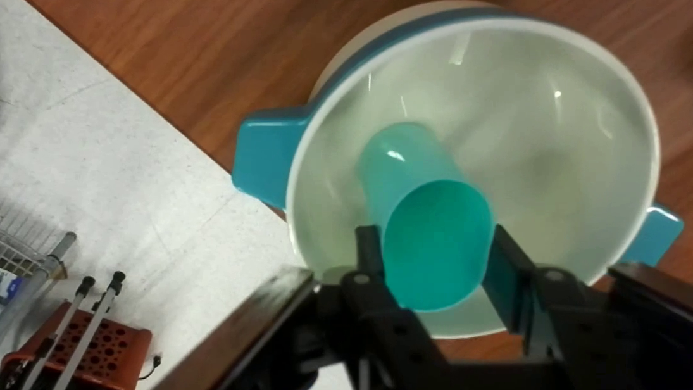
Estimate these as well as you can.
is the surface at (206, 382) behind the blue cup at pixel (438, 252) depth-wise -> No.
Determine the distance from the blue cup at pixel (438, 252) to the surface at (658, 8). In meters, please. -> Roughly 0.129m.
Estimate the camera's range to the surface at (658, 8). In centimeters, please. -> Roughly 18.3cm.
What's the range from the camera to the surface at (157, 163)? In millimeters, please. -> Roughly 1106mm.
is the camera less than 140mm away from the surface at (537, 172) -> No.
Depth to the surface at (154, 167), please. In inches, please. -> Roughly 43.7in.
